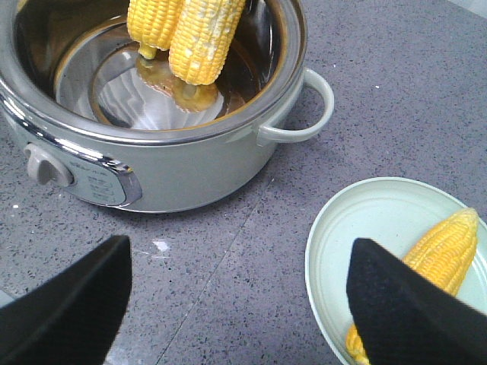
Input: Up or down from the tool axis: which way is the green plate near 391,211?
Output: Down
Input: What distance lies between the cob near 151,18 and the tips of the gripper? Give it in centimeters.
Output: ~26.8 centimetres
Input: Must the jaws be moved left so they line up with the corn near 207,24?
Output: Yes
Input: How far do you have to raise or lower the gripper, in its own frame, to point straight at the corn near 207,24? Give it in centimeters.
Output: 7.1 centimetres up
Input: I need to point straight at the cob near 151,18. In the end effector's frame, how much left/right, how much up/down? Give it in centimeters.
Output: 7.6 centimetres left, then 7.5 centimetres up
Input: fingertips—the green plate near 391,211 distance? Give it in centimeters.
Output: ~29.7 centimetres
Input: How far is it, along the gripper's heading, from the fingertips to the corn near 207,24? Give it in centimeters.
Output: ~23.1 centimetres
